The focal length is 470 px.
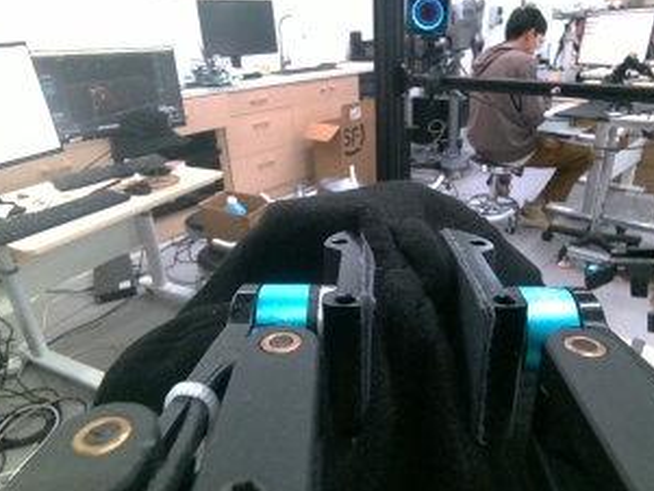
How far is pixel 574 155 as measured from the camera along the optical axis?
2.516 m

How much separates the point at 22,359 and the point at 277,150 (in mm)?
2044

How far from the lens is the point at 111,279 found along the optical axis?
241.8 cm

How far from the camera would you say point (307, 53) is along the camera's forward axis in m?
3.850

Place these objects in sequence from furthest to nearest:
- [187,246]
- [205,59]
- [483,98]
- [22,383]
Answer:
[205,59] → [187,246] → [483,98] → [22,383]

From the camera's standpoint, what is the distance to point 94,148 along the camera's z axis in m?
2.032

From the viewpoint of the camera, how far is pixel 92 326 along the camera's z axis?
2.123m

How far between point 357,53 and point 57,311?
3.187 meters

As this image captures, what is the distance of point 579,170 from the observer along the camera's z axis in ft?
8.486

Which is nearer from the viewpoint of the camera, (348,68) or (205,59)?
(205,59)

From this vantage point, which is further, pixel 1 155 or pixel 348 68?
pixel 348 68

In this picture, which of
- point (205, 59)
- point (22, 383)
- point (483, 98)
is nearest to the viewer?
point (22, 383)

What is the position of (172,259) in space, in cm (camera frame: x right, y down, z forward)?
(-84.9, 7.8, 268.6)

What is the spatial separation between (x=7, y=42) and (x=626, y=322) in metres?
2.466

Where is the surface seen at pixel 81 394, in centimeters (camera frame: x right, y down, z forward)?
(-86.3, 52.6, 172.2)

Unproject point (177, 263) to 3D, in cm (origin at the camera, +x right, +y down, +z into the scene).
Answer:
(-81.3, 10.1, 264.3)

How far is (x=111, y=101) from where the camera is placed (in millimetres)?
1910

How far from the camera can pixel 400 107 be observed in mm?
1744

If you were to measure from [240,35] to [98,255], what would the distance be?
6.479 ft

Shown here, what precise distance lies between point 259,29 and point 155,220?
160.6 centimetres

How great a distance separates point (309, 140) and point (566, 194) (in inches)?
72.37

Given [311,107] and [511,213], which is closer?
[511,213]

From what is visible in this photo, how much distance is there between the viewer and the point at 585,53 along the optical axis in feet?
9.389
